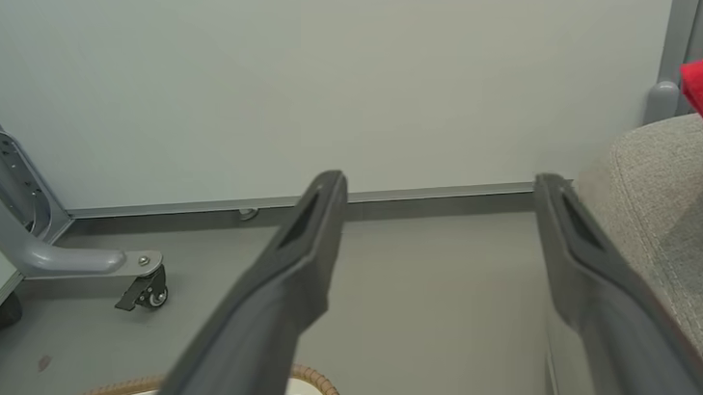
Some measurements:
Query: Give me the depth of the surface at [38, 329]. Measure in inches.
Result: 31.1
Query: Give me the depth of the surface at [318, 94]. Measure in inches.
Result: 25.8
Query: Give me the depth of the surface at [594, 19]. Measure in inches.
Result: 20.7
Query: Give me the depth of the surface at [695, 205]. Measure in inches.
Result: 10.4
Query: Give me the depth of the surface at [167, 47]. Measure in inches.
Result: 25.2
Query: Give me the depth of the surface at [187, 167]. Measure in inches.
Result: 30.4
